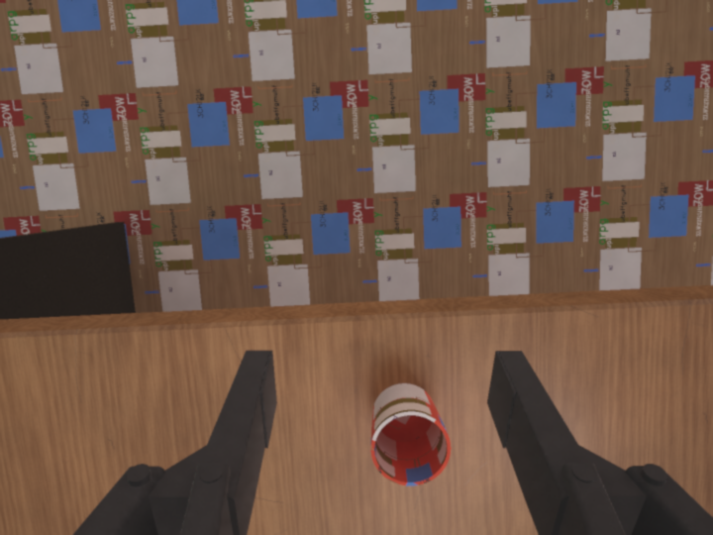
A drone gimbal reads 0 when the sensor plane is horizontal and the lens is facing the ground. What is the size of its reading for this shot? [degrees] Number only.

9

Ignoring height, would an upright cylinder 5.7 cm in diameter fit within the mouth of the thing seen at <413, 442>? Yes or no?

No.

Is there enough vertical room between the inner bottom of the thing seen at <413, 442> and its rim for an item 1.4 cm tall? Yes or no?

Yes.

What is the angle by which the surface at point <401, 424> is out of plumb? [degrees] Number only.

90

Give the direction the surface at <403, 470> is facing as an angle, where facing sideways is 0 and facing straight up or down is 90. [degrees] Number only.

2

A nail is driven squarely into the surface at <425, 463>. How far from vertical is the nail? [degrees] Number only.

88

